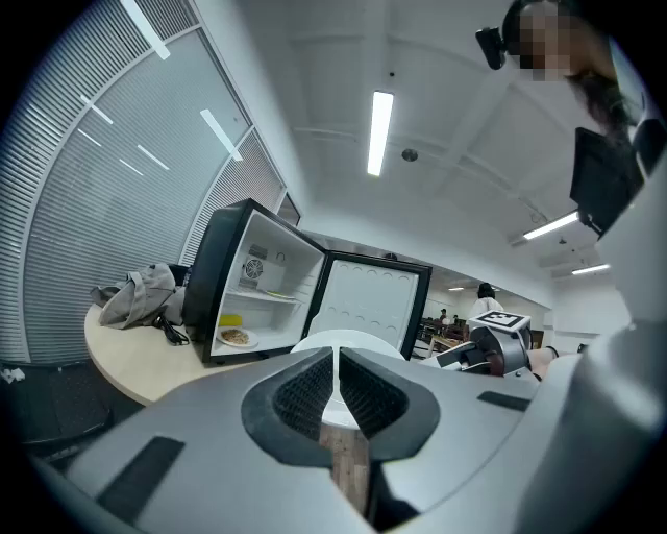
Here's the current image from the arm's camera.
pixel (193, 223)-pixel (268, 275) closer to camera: Pixel (268, 275)
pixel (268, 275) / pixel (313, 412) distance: 0.683 m
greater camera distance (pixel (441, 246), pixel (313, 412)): Pixel (441, 246)
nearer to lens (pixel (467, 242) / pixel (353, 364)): Pixel (353, 364)
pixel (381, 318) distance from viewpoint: 0.521 m
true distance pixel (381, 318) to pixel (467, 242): 3.444 m
